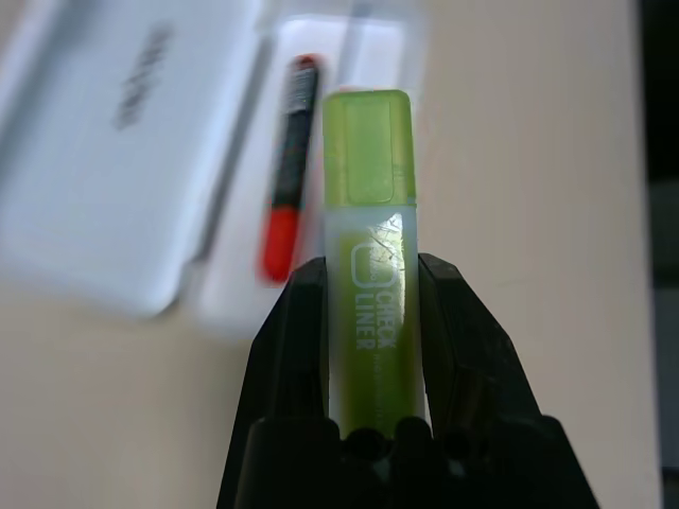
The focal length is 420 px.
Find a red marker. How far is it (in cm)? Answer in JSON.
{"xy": [286, 200], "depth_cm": 19.4}
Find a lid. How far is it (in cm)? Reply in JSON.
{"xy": [366, 124], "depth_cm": 10.8}
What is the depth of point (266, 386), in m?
0.074
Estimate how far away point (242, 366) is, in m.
0.187
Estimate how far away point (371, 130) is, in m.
0.107
